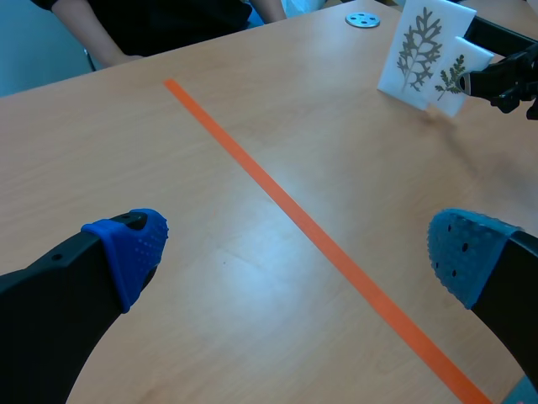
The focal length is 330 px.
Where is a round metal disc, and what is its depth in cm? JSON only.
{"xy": [363, 20], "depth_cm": 72.8}
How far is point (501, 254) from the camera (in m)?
0.079
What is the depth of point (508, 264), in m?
0.078
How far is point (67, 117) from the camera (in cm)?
48.2
